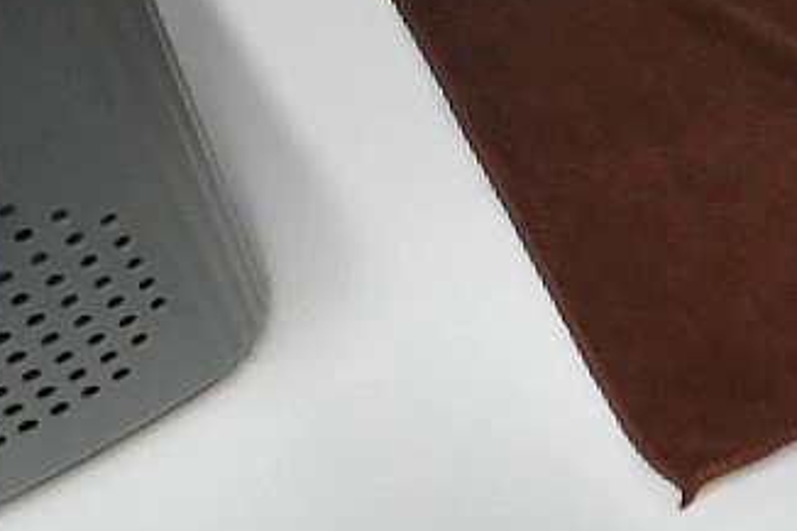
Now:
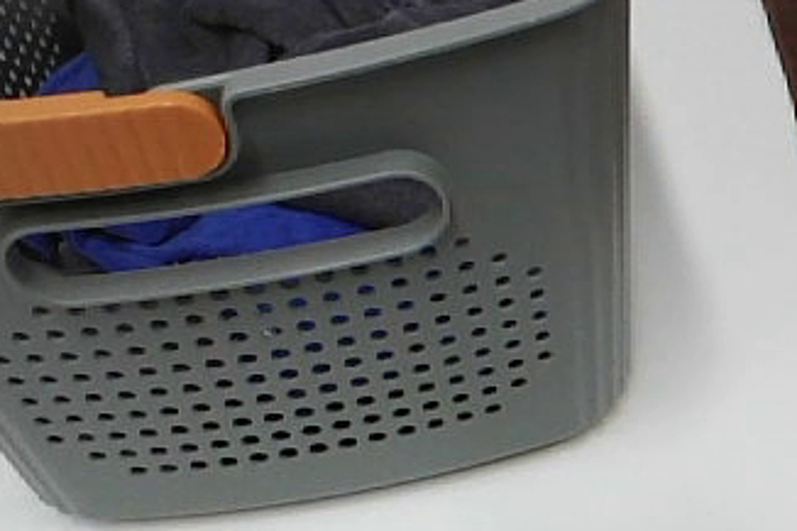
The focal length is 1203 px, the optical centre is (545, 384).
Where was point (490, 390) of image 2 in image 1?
[109, 356]
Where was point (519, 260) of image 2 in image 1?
[85, 212]
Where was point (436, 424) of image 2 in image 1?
[60, 409]
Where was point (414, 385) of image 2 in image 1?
[16, 377]
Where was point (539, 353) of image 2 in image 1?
[150, 302]
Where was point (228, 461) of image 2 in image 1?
out of view
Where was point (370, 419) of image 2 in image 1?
out of view
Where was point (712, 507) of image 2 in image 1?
[389, 406]
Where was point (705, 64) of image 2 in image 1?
out of view
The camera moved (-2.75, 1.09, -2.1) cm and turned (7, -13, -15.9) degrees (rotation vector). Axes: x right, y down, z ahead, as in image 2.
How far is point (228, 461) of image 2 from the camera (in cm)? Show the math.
In image 1: out of view, so can't triangulate
Depth ≈ 41.9 cm
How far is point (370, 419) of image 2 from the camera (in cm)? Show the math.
In image 1: out of view, so can't triangulate
Depth ≈ 41.1 cm
